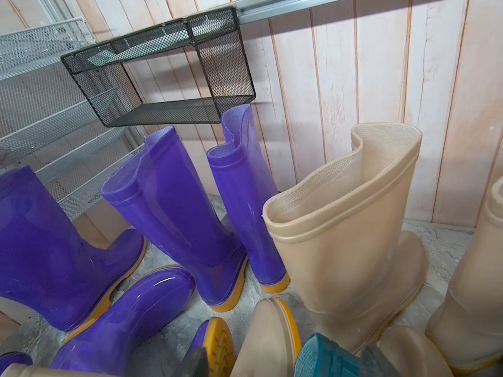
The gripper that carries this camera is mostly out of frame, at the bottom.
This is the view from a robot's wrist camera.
How much farther forward along the approach axis is the purple boot at 245,182 than the fingertips? No need to be exact.
0.23 m

Does the purple boot at 245,182 appear on the left or right relative to the tool tip?
left

